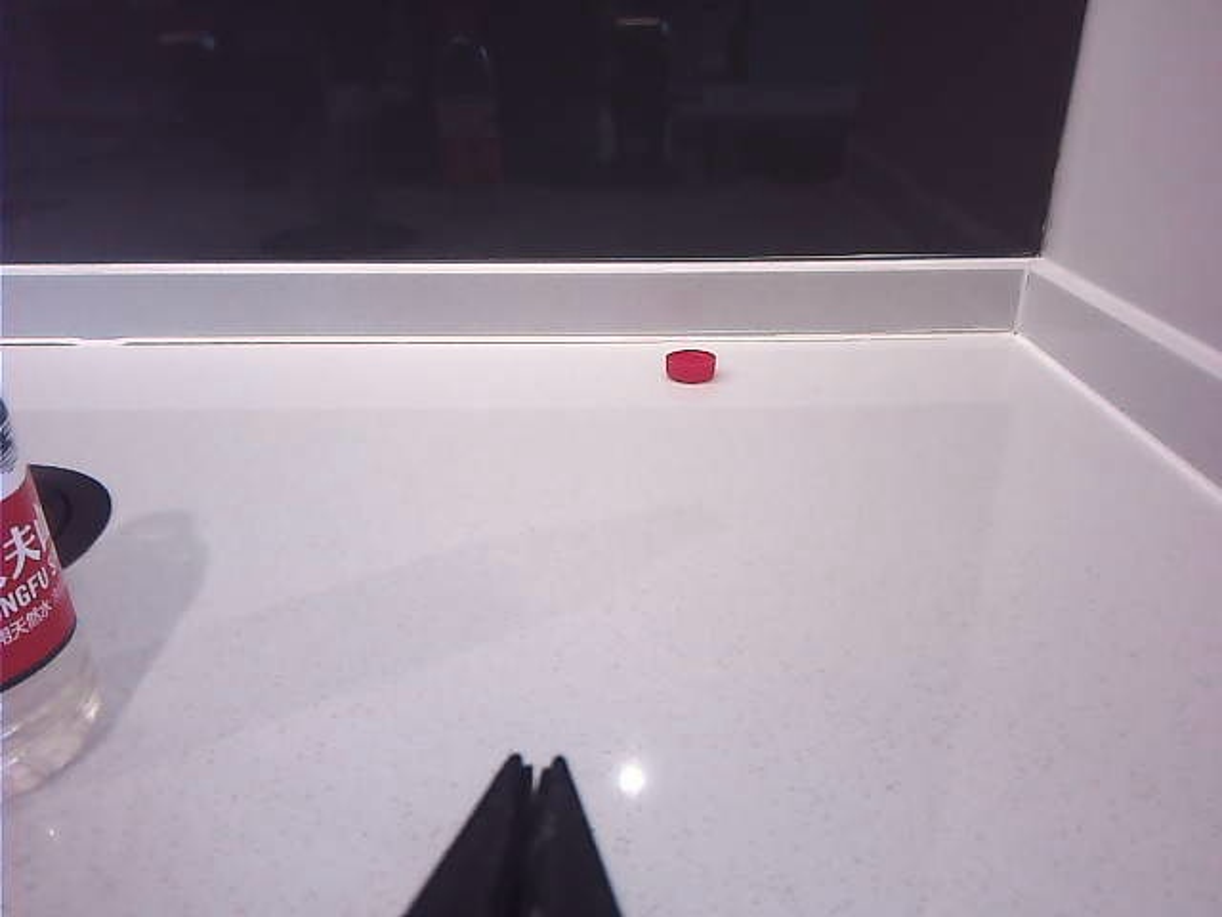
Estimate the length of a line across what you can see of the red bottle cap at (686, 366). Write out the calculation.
Physical span ≈ 3.2 cm
Edge pixels: (667, 366), (715, 366)
Apparent span = 715 - 667 = 48 px
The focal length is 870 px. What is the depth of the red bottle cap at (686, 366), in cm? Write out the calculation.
Distance from the camera = focal length * physical span / apparent span = 870 * 3.2 / 48 = 58.0 cm
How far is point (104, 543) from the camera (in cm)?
38.3
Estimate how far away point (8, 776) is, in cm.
23.9
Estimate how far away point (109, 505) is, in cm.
41.4
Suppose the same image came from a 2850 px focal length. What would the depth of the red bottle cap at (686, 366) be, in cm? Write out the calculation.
Distance from the camera = focal length * physical span / apparent span = 2850 * 3.2 / 48 = 190.0 cm
